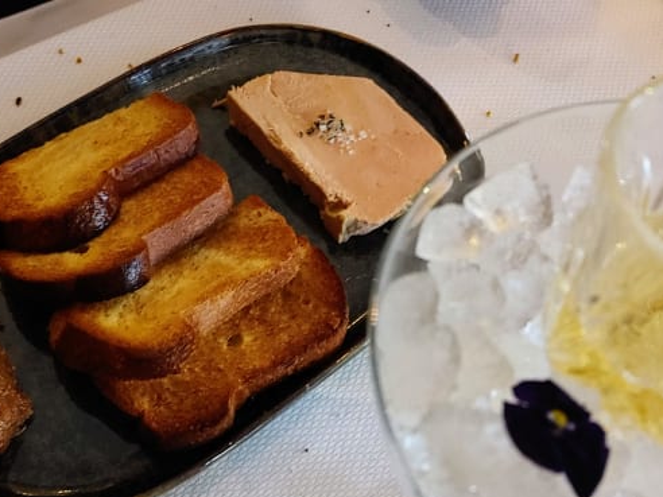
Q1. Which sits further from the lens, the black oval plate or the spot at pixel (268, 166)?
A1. the spot at pixel (268, 166)

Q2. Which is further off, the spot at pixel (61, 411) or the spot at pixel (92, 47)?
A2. the spot at pixel (92, 47)

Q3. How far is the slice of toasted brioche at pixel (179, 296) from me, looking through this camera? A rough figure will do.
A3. ~500 mm

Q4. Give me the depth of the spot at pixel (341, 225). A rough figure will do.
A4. ~533 mm

